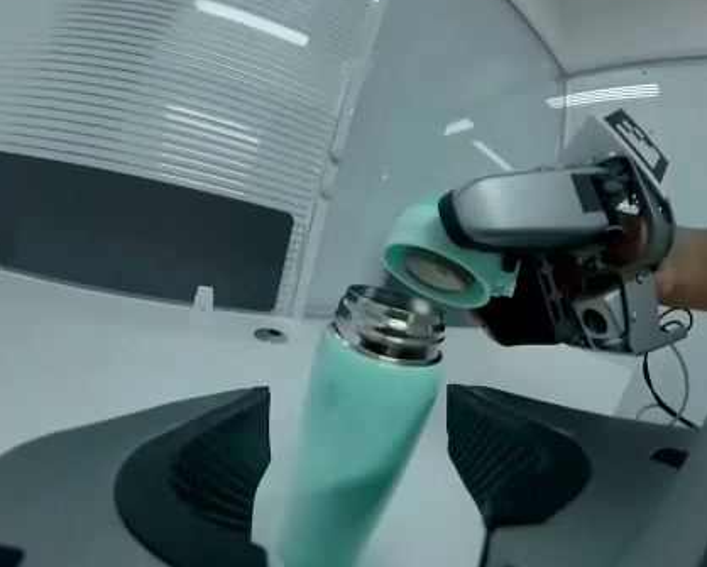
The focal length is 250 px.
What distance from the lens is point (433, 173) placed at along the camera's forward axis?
74.5 cm

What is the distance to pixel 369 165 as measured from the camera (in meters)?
0.65

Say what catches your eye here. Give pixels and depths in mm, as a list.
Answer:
- mint travel cup (354,454): 103 mm
- mint lid (433,268): 110 mm

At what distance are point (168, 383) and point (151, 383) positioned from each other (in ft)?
0.07

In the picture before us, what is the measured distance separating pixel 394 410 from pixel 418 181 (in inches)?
29.50

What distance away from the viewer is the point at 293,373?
40.8 cm

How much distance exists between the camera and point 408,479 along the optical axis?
244mm

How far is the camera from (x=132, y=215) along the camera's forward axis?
1.368 ft

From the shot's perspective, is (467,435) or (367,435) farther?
(367,435)

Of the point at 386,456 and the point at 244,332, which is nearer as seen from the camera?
the point at 386,456

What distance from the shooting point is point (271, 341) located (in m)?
0.49

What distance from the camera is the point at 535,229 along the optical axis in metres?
0.07

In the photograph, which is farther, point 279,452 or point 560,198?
point 279,452

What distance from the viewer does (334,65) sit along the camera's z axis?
1.747ft

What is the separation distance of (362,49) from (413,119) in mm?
250

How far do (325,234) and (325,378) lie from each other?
569 millimetres

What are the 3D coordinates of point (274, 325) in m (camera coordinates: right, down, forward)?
(-0.178, 0.097, 0.568)

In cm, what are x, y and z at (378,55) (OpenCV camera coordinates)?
(6.4, -64.7, 56.6)
